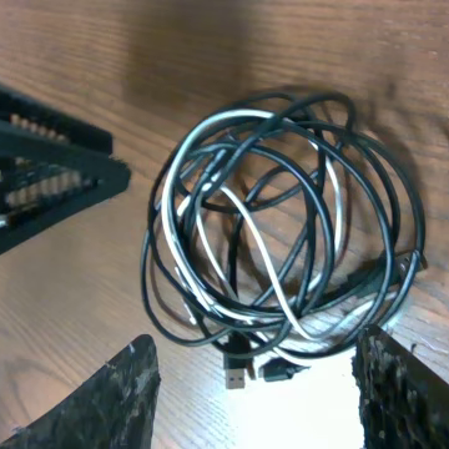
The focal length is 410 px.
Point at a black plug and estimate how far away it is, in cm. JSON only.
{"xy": [280, 368], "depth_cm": 25.2}
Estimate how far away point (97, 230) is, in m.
0.349
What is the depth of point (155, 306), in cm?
31.3
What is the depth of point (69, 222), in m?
0.369
